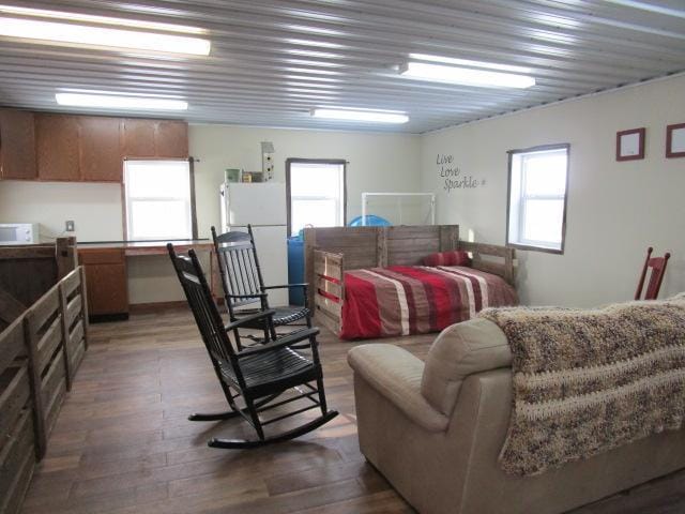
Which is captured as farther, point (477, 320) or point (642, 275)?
point (642, 275)

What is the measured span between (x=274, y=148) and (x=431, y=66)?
3.01 metres

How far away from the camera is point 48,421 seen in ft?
8.57

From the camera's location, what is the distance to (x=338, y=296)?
449 cm

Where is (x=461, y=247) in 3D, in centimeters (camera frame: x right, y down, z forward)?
(147, -11, 586)

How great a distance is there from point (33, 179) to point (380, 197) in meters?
4.14

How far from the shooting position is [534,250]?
4.97 m

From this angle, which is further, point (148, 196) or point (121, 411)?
point (148, 196)

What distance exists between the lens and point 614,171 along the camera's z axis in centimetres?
409

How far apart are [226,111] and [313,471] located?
3979 mm

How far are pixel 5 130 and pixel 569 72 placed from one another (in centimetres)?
517

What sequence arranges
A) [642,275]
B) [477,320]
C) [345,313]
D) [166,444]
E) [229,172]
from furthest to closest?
[229,172] → [345,313] → [642,275] → [166,444] → [477,320]

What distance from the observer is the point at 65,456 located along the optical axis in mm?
2420

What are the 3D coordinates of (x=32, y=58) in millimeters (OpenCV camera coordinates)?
(-2065, -1323, 3174)

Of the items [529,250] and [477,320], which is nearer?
[477,320]

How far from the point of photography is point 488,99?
456 centimetres

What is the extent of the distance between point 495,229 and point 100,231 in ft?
15.0

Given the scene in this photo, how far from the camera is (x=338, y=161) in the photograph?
6426 millimetres

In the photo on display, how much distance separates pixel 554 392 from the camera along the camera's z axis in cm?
156

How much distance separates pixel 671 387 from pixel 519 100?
3.47 meters

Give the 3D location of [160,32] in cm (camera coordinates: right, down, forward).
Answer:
(-105, -129, 275)

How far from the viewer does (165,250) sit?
5227 millimetres

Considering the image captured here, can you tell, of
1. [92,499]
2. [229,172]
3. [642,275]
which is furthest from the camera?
[229,172]
